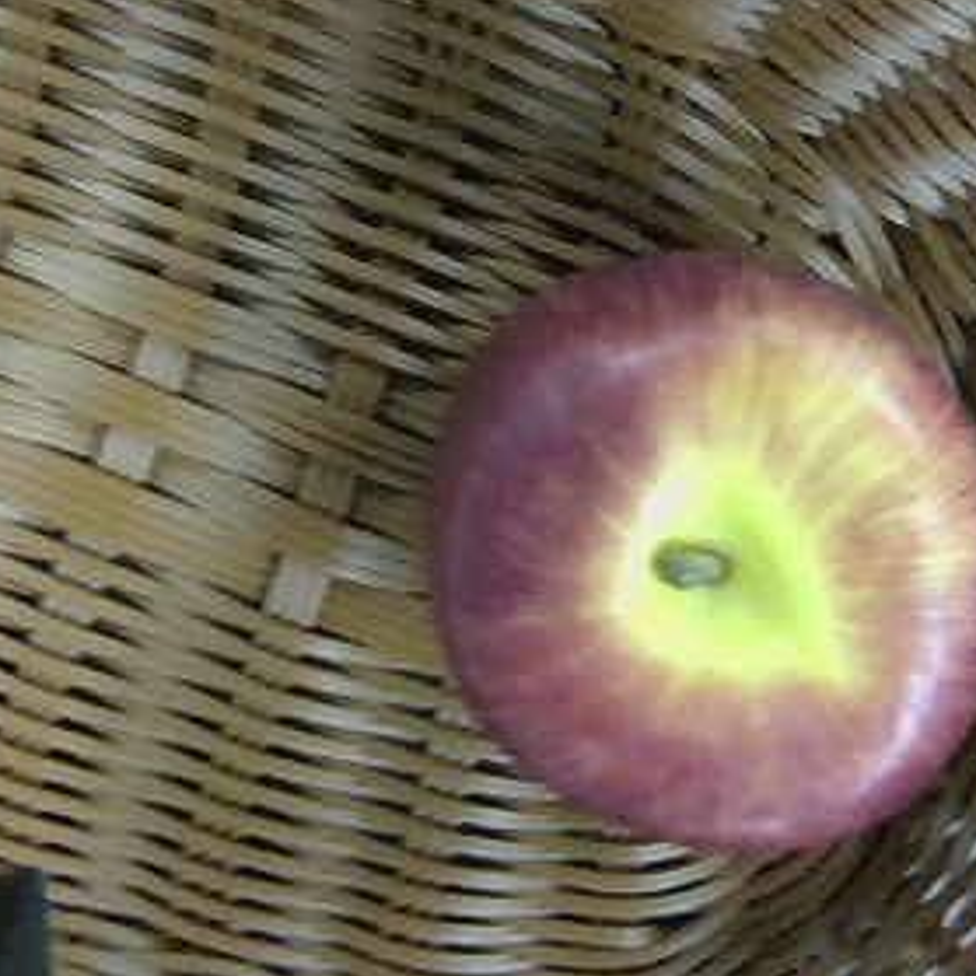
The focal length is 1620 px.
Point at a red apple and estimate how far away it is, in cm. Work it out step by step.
Position in the image: (722, 519)
Endpoints: (718, 253), (718, 848)
Apparent size = 848 − 253 = 595 px
Real size ≈ 7.7 cm
Distance = focal length × real size / apparent size = 1620 × 7.7 / 595 = 21.0 cm
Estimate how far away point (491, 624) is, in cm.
20.7
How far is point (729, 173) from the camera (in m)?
0.256
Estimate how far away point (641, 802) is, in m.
0.208
